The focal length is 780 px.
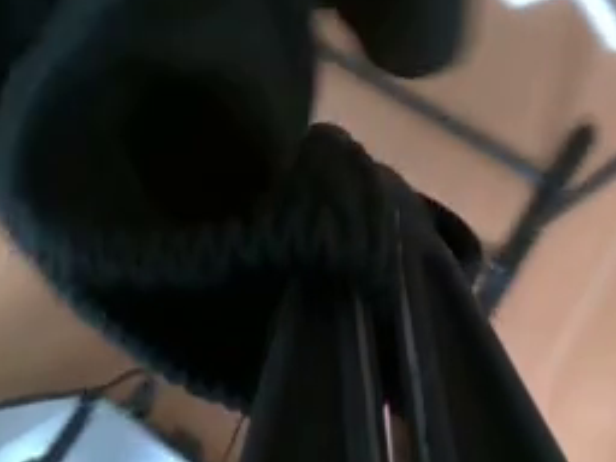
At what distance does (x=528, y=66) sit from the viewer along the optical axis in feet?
4.290

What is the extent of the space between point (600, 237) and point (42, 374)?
901mm

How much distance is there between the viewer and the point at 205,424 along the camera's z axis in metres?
1.170

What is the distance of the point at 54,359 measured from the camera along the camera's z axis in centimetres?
118.7

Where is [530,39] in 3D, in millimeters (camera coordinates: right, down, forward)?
(370, -317, 1317)

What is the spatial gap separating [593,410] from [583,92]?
1.695ft

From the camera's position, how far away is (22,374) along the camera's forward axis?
3.871 feet

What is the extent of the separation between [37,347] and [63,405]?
28.6cm

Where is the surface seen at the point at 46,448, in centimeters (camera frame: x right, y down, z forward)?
(-31.0, 25.9, 91.5)

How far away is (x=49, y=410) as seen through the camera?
3.053ft

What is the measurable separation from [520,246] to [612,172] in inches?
12.95

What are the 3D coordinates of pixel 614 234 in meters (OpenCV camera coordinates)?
(0.492, 0.007, 1.251)

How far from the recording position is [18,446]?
3.003ft

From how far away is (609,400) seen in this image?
1195mm

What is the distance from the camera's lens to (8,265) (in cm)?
121.9

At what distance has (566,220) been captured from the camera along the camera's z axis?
4.110 feet
